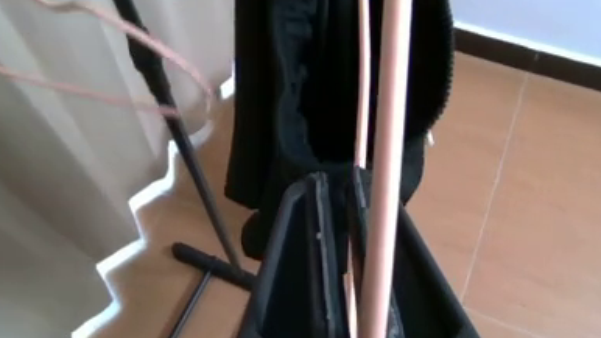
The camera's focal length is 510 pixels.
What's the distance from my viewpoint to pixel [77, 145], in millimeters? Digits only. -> 866
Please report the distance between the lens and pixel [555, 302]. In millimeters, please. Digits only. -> 1199
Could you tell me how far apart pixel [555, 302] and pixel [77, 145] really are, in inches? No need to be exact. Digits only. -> 44
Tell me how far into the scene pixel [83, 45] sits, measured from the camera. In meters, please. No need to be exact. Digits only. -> 0.80
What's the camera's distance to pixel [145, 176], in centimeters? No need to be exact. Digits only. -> 109
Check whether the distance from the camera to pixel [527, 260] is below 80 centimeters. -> no
